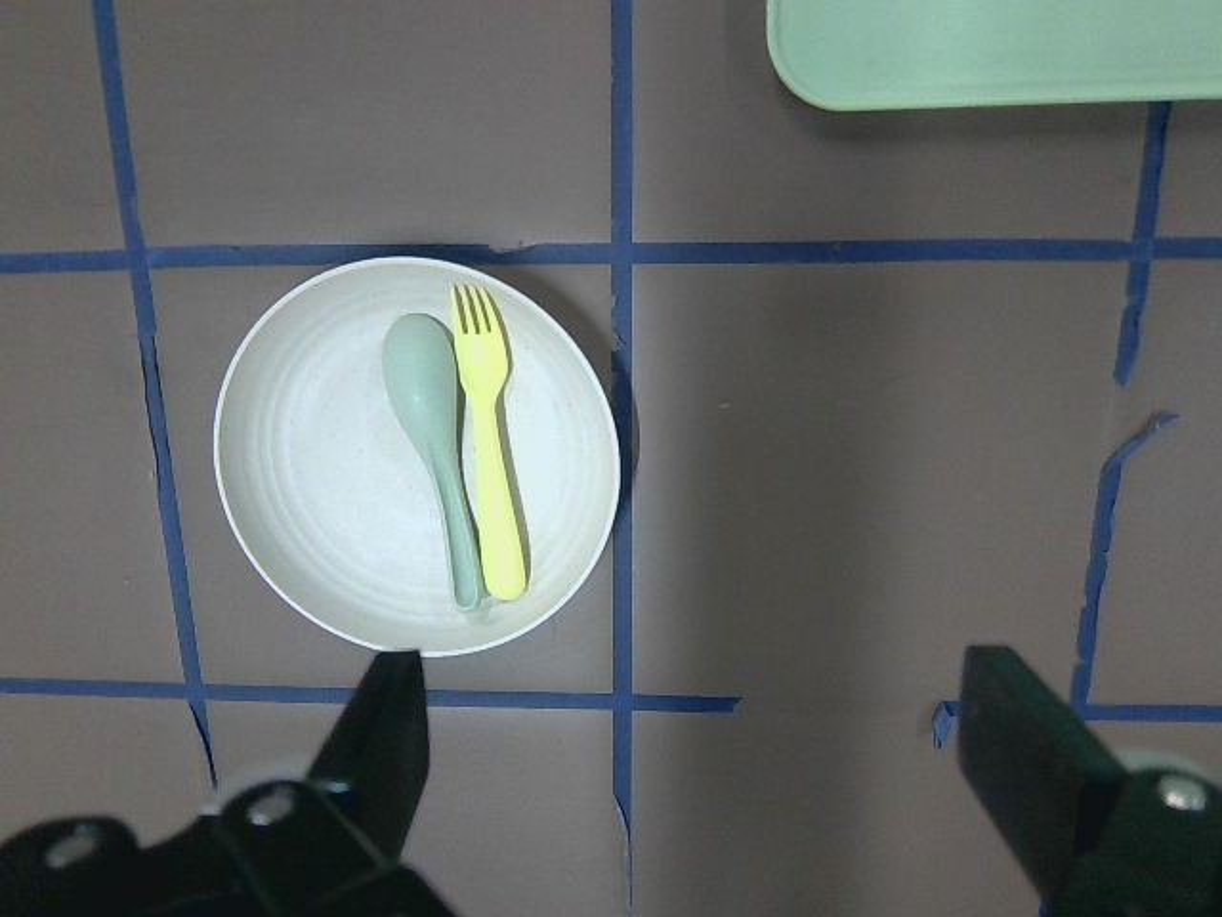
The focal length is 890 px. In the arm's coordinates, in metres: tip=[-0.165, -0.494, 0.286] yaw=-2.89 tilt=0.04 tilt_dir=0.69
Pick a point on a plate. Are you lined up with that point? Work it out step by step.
Plate: at (327, 497)
Going straight down, the gripper lands at: (686, 403)
Offset right in the picture ~ -0.184 m
Offset up in the picture ~ -0.047 m
Picture right, in the arm's axes = (cos(yaw), sin(yaw)) = (cos(-2.89), sin(-2.89)) = (-0.969, -0.249)
Picture up, in the arm's axes = (-sin(yaw), cos(yaw)) = (0.249, -0.969)
Move = offset right * picture right + offset up * picture up = -0.184 * (-0.969, -0.249) + (-0.047) * (0.249, -0.969) = (0.167, 0.091) m
New position = tip + move = (-0.165, -0.494) + (0.167, 0.091) = (0.002, -0.403) m
Distance to move = sqrt(0.167**2 + 0.091**2) = 0.190 m
Lined up (within 0.02 m)? 0.190 >= 0.02, so no
